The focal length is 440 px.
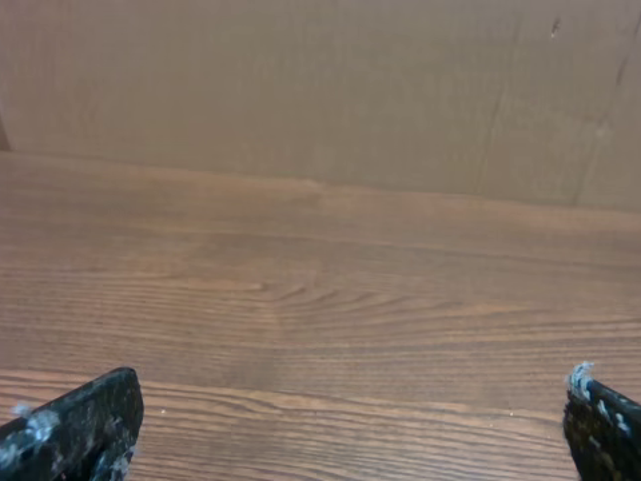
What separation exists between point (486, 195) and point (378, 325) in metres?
0.340

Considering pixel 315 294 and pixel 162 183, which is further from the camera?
pixel 162 183

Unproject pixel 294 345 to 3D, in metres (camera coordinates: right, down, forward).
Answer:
(-0.019, 0.082, 0.341)

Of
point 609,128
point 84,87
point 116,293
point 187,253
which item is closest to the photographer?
point 116,293

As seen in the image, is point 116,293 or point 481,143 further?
point 481,143

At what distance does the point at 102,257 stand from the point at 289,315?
200 mm

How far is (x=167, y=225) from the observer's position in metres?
0.496

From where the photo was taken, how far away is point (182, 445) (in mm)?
267

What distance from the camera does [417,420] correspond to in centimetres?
28.4

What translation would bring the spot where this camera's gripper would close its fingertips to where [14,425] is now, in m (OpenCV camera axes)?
(-0.054, -0.006, -0.025)

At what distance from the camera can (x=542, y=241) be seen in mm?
499

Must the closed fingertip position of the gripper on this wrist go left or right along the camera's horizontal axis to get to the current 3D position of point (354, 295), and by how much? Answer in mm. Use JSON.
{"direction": "right", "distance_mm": 24}

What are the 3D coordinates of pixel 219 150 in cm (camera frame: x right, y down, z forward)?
(-14.0, -12.6, 62.4)

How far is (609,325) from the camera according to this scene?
37.2cm

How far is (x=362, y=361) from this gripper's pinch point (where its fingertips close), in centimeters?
24.2

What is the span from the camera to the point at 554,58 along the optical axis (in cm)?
51.4

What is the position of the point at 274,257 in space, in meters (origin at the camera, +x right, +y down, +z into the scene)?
(-0.046, 0.017, 0.448)

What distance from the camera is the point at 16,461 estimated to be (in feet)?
0.213

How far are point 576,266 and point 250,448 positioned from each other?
0.388 meters

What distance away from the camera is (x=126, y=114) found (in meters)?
0.615

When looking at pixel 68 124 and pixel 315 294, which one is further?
pixel 68 124

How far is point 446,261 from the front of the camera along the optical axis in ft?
1.494

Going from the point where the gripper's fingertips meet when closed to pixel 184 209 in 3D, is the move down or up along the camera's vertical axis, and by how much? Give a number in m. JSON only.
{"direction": "up", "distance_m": 0.071}

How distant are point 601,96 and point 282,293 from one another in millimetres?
479

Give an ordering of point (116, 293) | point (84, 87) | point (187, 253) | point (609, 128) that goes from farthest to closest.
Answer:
point (84, 87)
point (609, 128)
point (187, 253)
point (116, 293)

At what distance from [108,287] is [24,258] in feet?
0.329

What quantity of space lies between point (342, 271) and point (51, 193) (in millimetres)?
376
